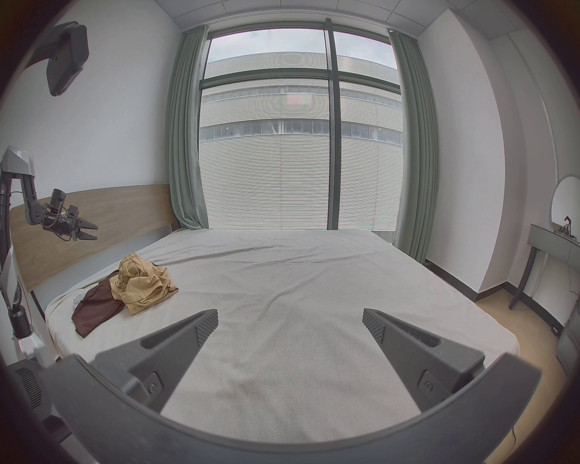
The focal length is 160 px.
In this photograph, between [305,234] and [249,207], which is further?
[249,207]

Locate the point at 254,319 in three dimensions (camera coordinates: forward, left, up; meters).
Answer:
(0.438, 0.111, -0.269)

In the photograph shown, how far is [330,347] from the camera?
13.14 inches

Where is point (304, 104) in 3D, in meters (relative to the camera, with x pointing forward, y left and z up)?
(1.295, -0.139, 1.282)

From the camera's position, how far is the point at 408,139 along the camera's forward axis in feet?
3.790

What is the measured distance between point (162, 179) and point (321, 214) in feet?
5.440

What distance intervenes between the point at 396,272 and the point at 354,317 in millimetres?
413

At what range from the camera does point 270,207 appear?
1553 mm

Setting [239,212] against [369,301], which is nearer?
[369,301]

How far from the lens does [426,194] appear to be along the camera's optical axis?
1264 mm

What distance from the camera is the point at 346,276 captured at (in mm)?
675

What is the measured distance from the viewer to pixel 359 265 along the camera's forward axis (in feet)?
2.535

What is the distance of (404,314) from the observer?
0.403 m

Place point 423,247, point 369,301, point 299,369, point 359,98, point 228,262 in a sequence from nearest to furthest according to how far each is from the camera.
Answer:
point 299,369, point 369,301, point 228,262, point 359,98, point 423,247

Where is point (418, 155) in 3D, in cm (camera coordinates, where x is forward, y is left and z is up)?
(117.3, -126.7, 75.7)

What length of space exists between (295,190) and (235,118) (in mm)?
962

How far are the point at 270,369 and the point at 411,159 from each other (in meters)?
1.840

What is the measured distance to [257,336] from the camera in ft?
1.239

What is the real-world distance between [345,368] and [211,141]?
1.868 meters

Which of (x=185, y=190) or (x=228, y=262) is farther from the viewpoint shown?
(x=185, y=190)

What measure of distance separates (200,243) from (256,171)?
33.59 inches

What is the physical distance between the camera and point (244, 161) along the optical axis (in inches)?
55.96

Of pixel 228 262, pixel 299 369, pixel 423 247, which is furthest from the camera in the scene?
pixel 423 247
